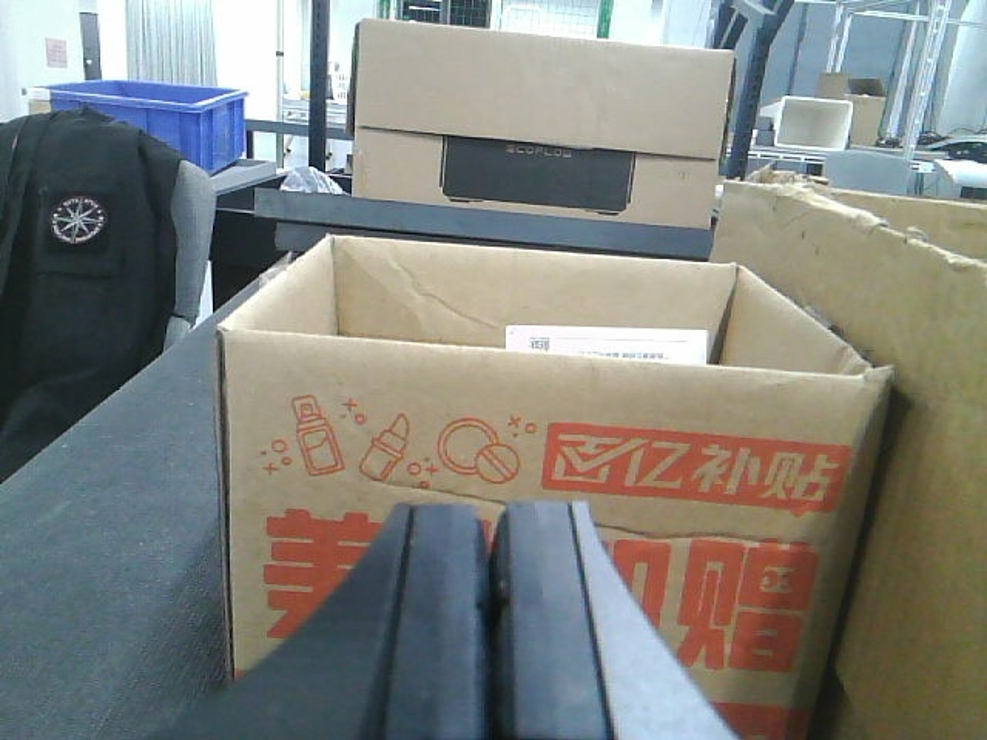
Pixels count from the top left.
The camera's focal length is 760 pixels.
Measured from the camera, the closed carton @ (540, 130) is 88.0 centimetres away.
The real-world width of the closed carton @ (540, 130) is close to 20.1 centimetres.
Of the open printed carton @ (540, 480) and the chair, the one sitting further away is the chair.
